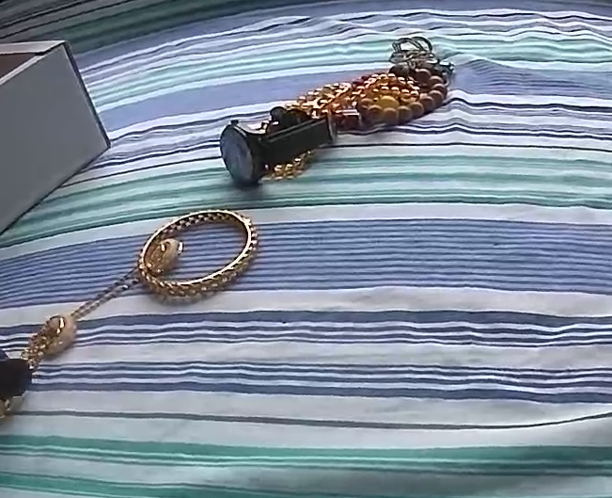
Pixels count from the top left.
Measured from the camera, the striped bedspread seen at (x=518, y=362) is 227 millimetres away.
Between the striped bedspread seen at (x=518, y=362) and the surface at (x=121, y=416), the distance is 176 millimetres.
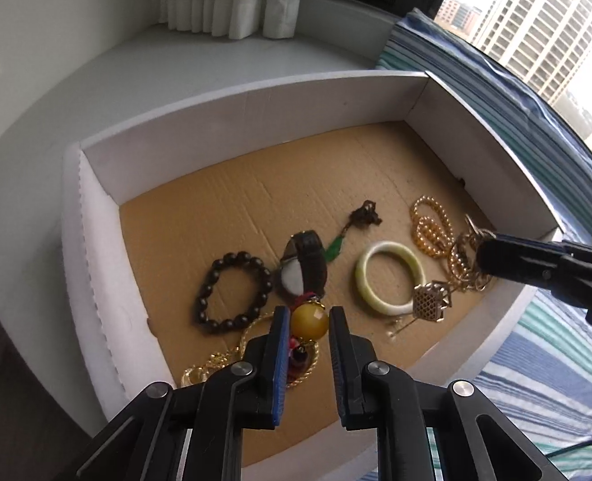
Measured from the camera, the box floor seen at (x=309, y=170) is 326 millimetres away.
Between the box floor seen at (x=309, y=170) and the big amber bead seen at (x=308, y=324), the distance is 245 millimetres.
